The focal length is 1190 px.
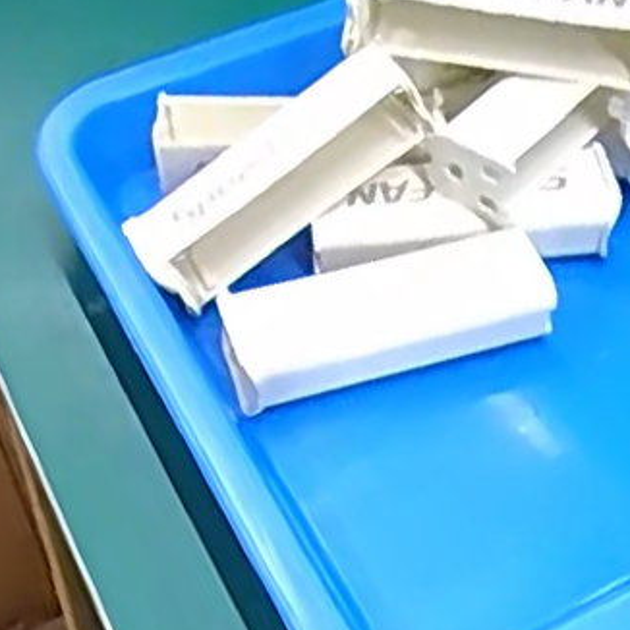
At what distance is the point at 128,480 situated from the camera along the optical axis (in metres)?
0.874

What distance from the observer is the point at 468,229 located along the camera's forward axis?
38.8 cm

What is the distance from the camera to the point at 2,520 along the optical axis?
944 mm

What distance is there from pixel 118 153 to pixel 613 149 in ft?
0.574

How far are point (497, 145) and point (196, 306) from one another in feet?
0.355

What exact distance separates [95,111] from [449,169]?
0.422 ft

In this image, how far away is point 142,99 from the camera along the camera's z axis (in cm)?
42.5

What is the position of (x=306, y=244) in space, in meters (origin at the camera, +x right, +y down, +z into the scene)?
(-0.003, -0.023, 0.389)

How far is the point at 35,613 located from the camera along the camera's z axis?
3.339 feet

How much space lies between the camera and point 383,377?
14.59 inches

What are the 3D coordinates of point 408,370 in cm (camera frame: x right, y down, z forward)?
(2.9, 1.7, 37.2)

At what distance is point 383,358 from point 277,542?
7.6 centimetres

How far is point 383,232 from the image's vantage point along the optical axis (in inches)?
15.40

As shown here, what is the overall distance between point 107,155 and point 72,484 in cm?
51.4

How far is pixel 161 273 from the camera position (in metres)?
0.370

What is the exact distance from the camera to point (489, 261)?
37.5 cm

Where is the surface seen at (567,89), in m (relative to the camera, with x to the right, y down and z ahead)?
(0.082, -0.073, 0.389)
